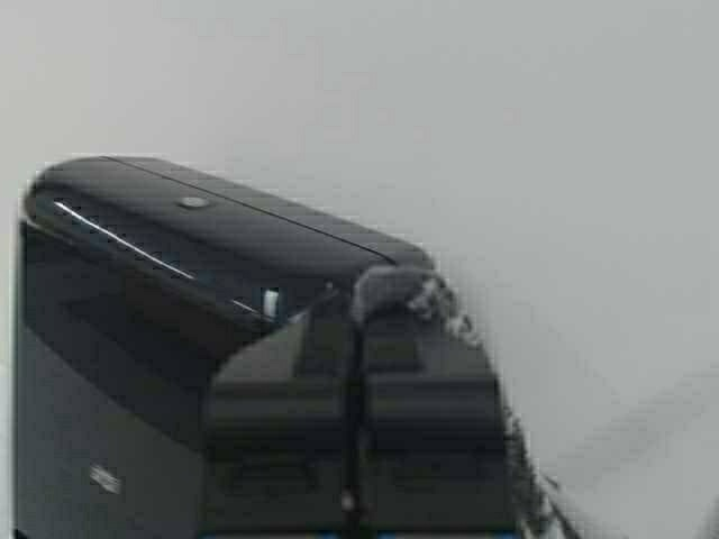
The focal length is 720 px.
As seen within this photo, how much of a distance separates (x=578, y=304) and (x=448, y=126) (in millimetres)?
126

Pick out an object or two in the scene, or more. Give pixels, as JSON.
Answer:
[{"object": "cloth", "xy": [401, 292]}]

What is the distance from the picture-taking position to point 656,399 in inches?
15.20

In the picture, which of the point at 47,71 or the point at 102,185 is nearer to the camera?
the point at 102,185

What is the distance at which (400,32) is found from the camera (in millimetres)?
422

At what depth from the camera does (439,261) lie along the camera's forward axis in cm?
44.1

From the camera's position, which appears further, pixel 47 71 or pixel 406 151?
pixel 47 71

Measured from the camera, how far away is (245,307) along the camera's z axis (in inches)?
12.89

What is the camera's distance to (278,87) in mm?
476

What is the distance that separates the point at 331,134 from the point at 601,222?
17.9 centimetres

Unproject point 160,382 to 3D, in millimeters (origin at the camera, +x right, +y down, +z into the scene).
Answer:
(-111, 63, 354)

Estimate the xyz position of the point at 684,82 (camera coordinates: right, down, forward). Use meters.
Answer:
(0.146, -0.084, 0.349)

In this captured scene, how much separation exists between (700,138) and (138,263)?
11.15 inches

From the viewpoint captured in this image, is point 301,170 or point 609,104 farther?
point 301,170

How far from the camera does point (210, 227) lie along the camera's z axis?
1.226 ft

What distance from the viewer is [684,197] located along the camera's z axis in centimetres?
36.0

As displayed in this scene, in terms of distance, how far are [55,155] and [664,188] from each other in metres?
0.499

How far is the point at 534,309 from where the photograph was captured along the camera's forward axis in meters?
0.414
